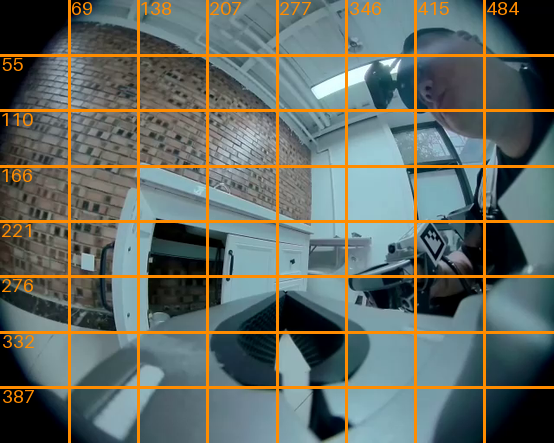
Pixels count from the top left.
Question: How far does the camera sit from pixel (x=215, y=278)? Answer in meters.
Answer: 0.84 m

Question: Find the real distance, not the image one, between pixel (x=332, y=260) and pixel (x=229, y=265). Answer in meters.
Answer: 1.48 m

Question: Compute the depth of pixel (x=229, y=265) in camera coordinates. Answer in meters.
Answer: 0.50 m

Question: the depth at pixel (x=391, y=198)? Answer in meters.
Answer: 1.26 m

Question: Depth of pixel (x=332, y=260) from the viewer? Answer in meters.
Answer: 1.63 m

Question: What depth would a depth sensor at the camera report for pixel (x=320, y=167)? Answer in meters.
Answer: 1.97 m

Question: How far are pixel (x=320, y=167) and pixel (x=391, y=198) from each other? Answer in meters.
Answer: 1.15 m

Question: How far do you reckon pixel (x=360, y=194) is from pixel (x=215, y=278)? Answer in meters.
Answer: 1.82 m

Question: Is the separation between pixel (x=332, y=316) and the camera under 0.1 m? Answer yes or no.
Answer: yes

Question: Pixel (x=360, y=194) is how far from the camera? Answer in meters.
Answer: 1.52 m

